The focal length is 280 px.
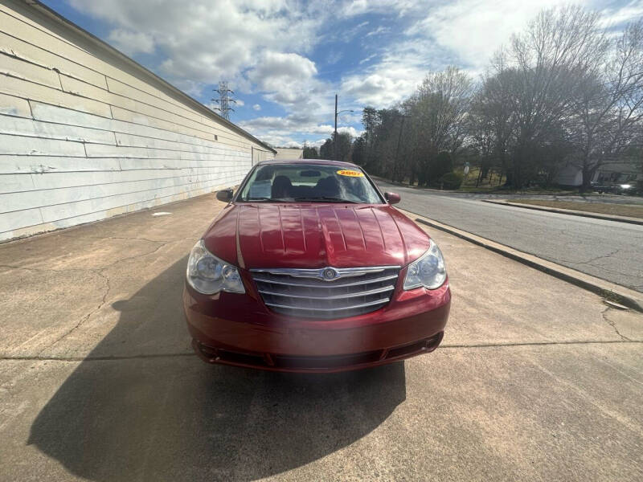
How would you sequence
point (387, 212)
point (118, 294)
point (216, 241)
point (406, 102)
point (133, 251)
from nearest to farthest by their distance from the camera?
point (216, 241), point (387, 212), point (118, 294), point (133, 251), point (406, 102)

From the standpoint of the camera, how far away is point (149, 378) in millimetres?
1882

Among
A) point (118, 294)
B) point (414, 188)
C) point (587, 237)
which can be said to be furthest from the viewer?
point (414, 188)

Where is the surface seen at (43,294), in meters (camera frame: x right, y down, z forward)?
(-2.91, 0.56, 2.91)

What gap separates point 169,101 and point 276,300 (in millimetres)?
10338

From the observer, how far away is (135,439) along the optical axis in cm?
146

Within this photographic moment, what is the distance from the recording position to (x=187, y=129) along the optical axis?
10.5m

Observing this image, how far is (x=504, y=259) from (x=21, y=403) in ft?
19.1

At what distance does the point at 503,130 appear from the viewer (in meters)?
29.0

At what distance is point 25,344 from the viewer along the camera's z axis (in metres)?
2.17

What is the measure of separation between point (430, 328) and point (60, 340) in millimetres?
2830

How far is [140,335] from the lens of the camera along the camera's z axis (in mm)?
2346

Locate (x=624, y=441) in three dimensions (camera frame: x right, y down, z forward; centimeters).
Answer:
(170, 112, 156)

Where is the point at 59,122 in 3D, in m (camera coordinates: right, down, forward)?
(-4.86, -2.20, 5.15)

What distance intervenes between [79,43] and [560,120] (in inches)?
1330

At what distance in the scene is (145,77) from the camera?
7812mm

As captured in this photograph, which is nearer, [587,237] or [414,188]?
[587,237]

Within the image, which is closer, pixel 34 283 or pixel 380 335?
pixel 380 335

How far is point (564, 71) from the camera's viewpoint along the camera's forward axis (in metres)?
23.7

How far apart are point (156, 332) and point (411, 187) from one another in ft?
108

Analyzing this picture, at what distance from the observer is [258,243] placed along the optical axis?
5.85ft

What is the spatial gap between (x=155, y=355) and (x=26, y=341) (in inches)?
42.4

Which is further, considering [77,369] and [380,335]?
[77,369]
